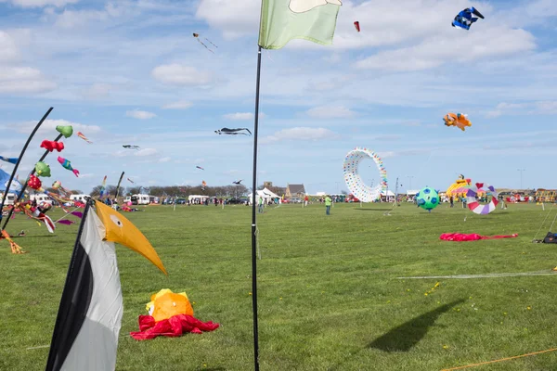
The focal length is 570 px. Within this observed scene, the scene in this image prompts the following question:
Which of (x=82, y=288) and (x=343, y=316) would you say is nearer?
(x=82, y=288)

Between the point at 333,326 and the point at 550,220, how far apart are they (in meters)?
23.5

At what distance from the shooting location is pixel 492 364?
278 inches

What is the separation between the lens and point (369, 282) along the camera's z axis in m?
12.5

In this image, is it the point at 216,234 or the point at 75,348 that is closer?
the point at 75,348

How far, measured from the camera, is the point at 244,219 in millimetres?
39406

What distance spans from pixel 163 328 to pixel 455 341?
4.20 meters

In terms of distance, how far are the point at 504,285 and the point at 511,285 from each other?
0.40ft

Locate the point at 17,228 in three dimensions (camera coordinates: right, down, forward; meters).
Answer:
(-14.18, 2.34, 30.98)

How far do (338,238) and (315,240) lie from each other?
1178 mm

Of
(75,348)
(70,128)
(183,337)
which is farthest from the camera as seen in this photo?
(70,128)

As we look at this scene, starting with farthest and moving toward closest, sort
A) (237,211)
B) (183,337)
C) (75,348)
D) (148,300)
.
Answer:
(237,211) → (148,300) → (183,337) → (75,348)

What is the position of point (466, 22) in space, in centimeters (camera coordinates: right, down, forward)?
(434, -376, 1318)

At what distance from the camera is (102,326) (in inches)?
205

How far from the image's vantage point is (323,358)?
741 cm

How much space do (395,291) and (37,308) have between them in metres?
6.87

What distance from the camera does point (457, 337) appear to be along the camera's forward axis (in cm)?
823

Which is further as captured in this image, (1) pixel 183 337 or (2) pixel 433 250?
(2) pixel 433 250

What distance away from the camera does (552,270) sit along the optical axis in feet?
42.7

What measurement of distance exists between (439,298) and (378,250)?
7910 millimetres

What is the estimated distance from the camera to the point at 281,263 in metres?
16.0

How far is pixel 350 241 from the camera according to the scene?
22.0m

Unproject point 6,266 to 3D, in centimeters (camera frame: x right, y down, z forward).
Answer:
(-750, 224, 1572)
